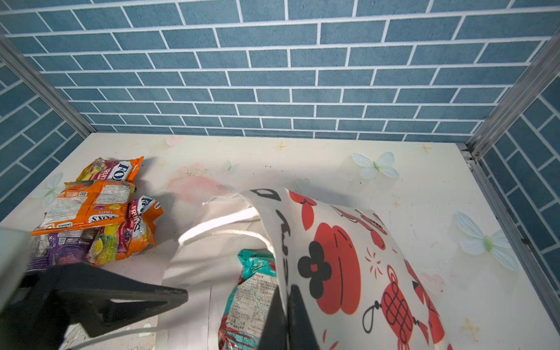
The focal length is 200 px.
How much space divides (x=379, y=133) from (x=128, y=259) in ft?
2.165

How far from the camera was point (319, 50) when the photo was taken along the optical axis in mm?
412

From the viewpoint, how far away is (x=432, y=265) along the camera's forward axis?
35.3 cm

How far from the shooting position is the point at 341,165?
499mm

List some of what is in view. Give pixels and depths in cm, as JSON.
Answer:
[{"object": "small purple packet", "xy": [60, 251], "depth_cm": 36.1}, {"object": "teal packet", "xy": [254, 291], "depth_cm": 20.2}]

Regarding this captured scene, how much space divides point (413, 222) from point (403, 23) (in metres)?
0.355

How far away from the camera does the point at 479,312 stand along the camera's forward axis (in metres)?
0.308

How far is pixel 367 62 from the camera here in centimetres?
41.9

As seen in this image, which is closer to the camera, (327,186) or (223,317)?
(223,317)

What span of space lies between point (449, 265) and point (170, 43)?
27.76 inches

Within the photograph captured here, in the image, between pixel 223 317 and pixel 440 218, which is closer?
pixel 223 317

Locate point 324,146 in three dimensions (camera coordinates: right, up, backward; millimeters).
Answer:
(109, 95, -539)

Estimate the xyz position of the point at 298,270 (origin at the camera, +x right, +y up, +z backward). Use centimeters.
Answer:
(0.7, -4.1, -10.0)

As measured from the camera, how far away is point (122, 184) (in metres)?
0.439

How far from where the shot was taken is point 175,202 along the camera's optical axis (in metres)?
0.473

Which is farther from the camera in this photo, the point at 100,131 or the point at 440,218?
the point at 100,131

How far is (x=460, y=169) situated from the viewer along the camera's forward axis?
0.468 meters

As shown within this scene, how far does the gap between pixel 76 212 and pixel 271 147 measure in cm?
42.1
